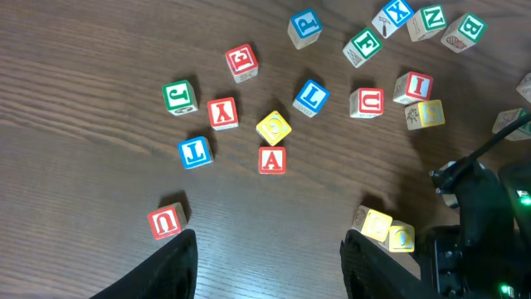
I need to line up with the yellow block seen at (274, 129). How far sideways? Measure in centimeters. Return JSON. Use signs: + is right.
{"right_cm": 0.8}
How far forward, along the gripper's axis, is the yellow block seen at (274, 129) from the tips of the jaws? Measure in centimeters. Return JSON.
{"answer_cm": 21.5}
